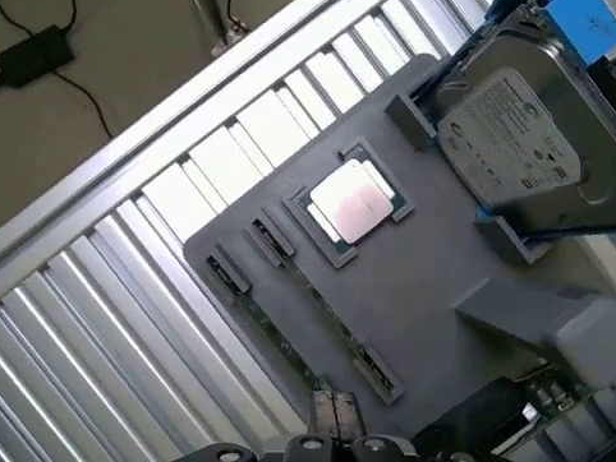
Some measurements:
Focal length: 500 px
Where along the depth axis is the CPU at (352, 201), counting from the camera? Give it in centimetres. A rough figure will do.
It's 31 cm away.

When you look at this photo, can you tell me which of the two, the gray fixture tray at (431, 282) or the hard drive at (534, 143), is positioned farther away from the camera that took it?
That would be the gray fixture tray.

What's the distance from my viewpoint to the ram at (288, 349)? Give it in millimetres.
I'd say 324 mm.

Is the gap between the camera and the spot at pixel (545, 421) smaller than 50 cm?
Yes.

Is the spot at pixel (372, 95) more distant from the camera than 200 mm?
Yes.

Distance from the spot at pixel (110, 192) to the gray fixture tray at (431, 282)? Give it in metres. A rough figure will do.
They're about 0.22 m apart.

